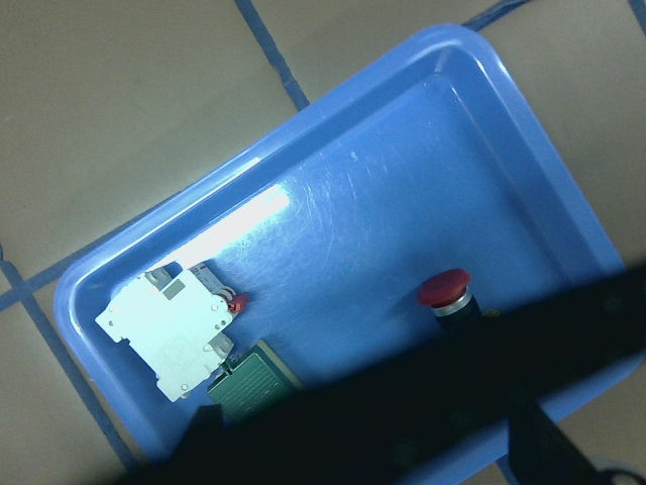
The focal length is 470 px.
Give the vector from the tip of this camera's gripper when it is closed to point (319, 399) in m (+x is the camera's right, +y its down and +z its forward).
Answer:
(-0.017, 0.055, 0.180)

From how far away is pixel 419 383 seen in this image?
34.1 cm

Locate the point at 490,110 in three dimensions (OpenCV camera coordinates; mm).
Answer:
(109, -89, 310)

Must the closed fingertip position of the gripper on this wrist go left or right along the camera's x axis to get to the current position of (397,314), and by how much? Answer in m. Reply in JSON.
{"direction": "right", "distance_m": 0.039}

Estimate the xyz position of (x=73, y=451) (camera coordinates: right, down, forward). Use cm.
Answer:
(-18.5, 15.1, 34.1)

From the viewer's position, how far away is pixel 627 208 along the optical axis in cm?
33.6

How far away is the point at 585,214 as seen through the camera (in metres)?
0.30

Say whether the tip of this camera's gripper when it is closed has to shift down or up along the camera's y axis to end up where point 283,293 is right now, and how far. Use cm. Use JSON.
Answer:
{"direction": "up", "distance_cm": 2.2}

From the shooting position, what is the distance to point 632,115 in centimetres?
33.1

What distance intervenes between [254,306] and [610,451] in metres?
0.29

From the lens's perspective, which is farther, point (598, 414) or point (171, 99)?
point (598, 414)

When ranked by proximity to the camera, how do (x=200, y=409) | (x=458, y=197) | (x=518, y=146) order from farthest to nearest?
(x=458, y=197)
(x=518, y=146)
(x=200, y=409)

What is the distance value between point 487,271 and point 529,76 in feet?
0.46

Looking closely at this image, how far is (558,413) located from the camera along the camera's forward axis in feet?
1.03

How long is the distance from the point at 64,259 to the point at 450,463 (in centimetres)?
30.4

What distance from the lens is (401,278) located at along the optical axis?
33.5 cm

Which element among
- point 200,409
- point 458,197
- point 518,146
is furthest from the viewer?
point 458,197

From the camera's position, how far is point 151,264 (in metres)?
0.33

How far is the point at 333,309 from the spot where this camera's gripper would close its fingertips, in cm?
17.6

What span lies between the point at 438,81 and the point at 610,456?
1.001 feet

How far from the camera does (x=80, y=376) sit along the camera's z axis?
33.7cm

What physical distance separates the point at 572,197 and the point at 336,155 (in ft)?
0.52

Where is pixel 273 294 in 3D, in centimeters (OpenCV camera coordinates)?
(-3.8, 3.6, 33.4)

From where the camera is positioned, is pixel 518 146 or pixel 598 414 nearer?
pixel 518 146

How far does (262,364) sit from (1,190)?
21.8 cm

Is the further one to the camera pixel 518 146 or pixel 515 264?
pixel 515 264

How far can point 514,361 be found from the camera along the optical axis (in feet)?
1.12
